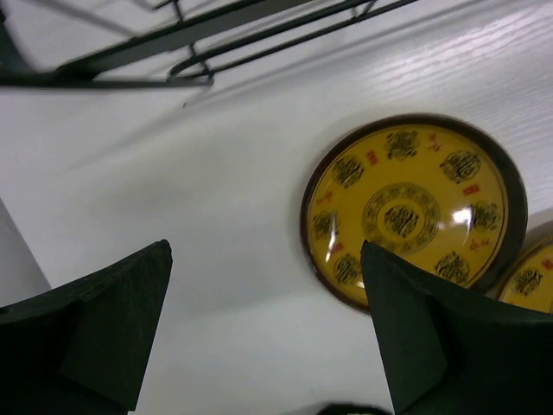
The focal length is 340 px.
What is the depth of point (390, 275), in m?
0.11
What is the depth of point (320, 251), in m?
0.26
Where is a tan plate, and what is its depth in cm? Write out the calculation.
Location: (423, 186)
Endpoints: (301, 227), (523, 189)
Span in the image = sqrt((523 - 301)^2 + (227 - 189)^2) = 225 px
Actual span ≈ 14.9 cm
Distance = focal length * actual span / span in the image = 340 * 14.9 / 225 = 22.5 cm
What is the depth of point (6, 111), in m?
0.27
